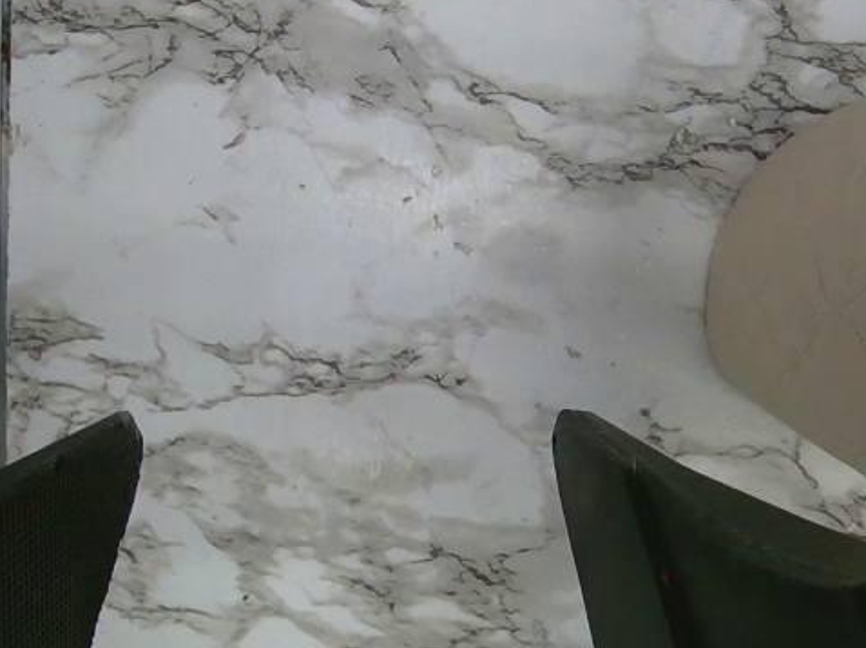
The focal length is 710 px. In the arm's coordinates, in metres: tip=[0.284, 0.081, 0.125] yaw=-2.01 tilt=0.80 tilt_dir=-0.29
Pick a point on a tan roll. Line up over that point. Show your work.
Tan roll: at (846, 312)
Going straight down, the gripper lands at: (403, 363)
Gap right in the picture ≈ 0.103 m
Gap up in the picture ≈ 0.024 m
Picture right, in the arm's axes = (cos(yaw), sin(yaw)) = (cos(-2.01), sin(-2.01)) = (-0.425, -0.905)
Picture up, in the arm's axes = (-sin(yaw), cos(yaw)) = (0.905, -0.425)
Move = gap right · picture right + gap up · picture up = 0.103 · (-0.425, -0.905) + 0.024 · (0.905, -0.425) = (-0.022, -0.103) m
New position = tip + move = (0.284, 0.081) + (-0.022, -0.103) = (0.262, -0.022) m
Length of the move = √((-0.022)² + (-0.103)²) = 0.105 m
Already lined up (within 0.02 m)? 0.105 ≥ 0.02, so no
